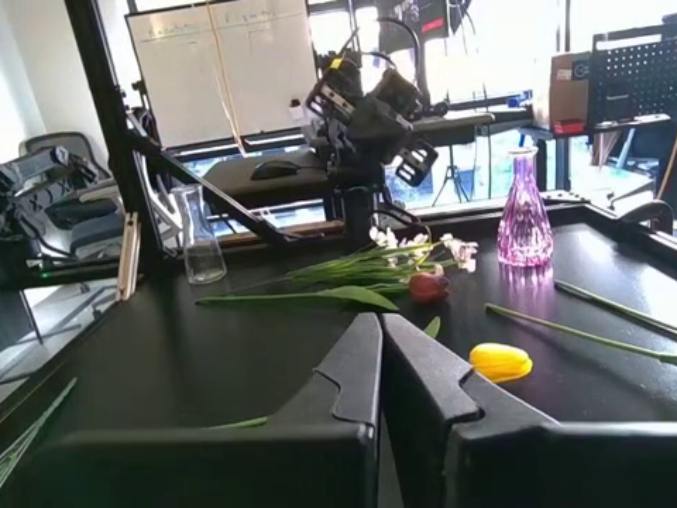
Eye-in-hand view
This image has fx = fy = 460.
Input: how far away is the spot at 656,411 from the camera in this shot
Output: 31.8cm
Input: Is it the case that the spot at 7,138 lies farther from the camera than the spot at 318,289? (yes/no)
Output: yes
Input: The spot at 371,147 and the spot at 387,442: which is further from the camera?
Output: the spot at 371,147
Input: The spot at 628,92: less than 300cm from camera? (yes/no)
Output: yes
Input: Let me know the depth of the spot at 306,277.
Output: 63.6cm
